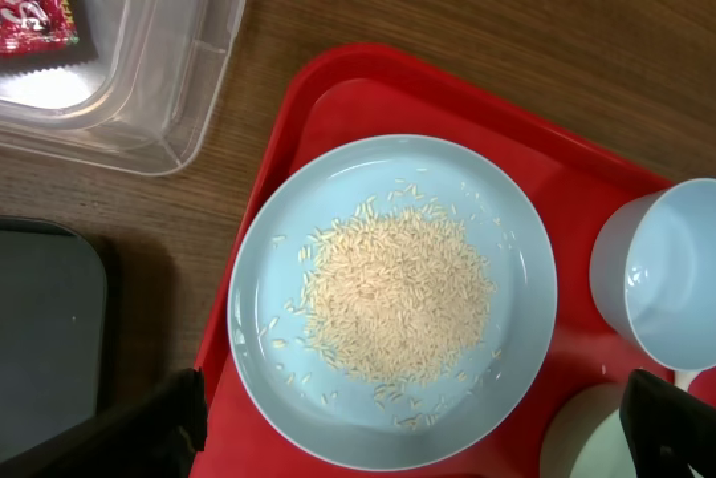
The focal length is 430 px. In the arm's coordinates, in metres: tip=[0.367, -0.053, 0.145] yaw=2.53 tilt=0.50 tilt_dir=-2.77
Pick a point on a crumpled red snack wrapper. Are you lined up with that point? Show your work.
Crumpled red snack wrapper: at (31, 24)
Going straight down, the gripper lands at: (336, 289)
Offset right in the image: about -0.132 m
Offset up in the image: about 0.120 m
Image right, in the arm's axes = (cos(yaw), sin(yaw)) = (cos(2.53), sin(2.53)) = (-0.819, 0.574)
Image up, in the arm's axes = (-sin(yaw), cos(yaw)) = (-0.574, -0.819)
Move = offset right * image right + offset up * image up = -0.132 * (-0.819, 0.574) + 0.120 * (-0.574, -0.819) = (0.039, -0.174) m
Target = tip + move = (0.367, -0.053) + (0.039, -0.174) = (0.406, -0.227) m
Distance to move = sqrt(0.039^2 + (-0.174)^2) = 0.178 m
Lined up (within 0.02 m)? 0.178 >= 0.02, so no
